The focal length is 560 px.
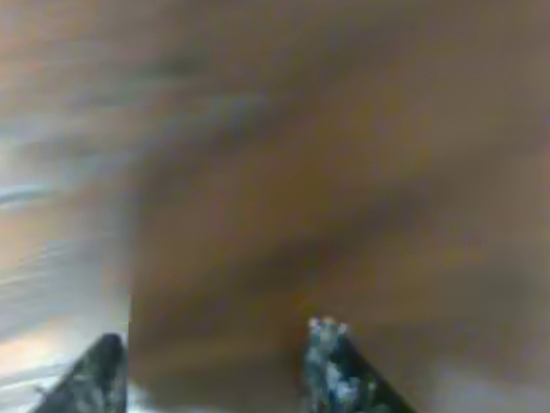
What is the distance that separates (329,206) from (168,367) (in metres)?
0.041

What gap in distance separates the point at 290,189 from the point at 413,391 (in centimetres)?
4.0

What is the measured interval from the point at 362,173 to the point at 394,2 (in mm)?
27

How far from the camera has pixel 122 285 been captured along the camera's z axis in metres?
0.098

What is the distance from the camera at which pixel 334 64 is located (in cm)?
9.1

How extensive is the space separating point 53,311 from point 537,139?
0.285 ft

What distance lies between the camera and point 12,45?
0.307ft

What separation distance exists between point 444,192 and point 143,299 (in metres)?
0.054

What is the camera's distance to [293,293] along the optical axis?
0.097 m

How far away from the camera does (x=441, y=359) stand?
9.7cm

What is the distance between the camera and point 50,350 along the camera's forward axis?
0.332ft

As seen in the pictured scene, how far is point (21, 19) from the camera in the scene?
93 millimetres

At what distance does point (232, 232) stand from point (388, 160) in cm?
2.8

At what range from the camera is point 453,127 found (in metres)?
0.091

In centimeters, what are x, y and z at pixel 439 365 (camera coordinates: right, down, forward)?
(2.7, 2.6, 9.7)

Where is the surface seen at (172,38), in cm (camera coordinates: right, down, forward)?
(-1.7, -2.8, 9.2)

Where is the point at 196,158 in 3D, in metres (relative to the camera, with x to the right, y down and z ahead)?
(-0.014, -0.008, 0.094)

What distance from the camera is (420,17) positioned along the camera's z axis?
0.089 meters
